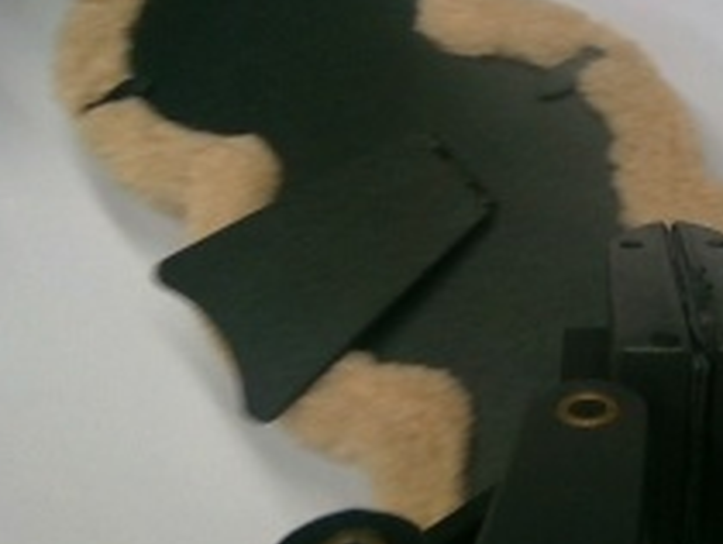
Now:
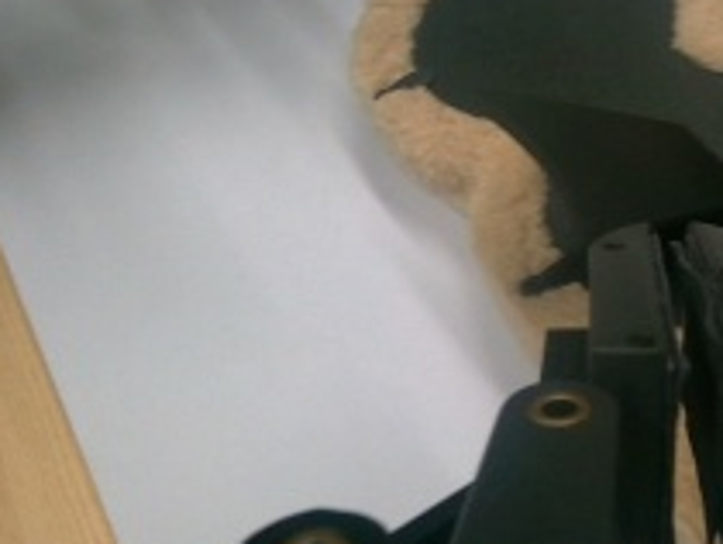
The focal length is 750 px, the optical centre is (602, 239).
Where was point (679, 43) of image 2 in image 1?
[422, 23]
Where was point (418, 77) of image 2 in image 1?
[133, 85]
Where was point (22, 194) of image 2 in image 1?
out of view
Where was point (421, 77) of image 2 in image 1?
[137, 85]
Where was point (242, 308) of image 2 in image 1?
out of view
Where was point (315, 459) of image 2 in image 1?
[38, 533]
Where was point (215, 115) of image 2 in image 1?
out of view
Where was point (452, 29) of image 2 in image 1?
[173, 23]
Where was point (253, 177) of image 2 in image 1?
out of view
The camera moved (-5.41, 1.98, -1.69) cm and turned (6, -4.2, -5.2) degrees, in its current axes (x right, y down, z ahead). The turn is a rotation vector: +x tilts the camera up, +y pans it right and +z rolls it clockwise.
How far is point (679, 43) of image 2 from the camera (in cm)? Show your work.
Match in image 1: (422, 23)
Lens distortion: small
Without the rotation = (422, 23) rotated by (-6, 4.2, 5.2) degrees = (499, 96)
Parallax in x = 499 - 679 = -180 px
Pixels from centre = 499 - 602 = -103 px
Depth = (focal length × move right - pixels from centre × move ahead) / parallax = (750 × (-5.41) - (-103) × (-1.69)) / (-180) = (-4057.5 - 174.07) / (-180) = -4231.57 / (-180) = 23.5 cm
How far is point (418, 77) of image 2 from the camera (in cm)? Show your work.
Match in image 1: (133, 85)
Lens distortion: small
Without the rotation = (133, 85) rotated by (-6, 4.2, 5.2) degrees = (225, 133)
Parallax in x = 225 - 418 = -193 px
Pixels from centre = 225 - 602 = -377 px
Depth = (focal length × move right - pixels from centre × move ahead) / parallax = (750 × (-5.41) - (-377) × (-1.69)) / (-193) = (-4057.5 - 637.13) / (-193) = -4694.63 / (-193) = 24.3 cm
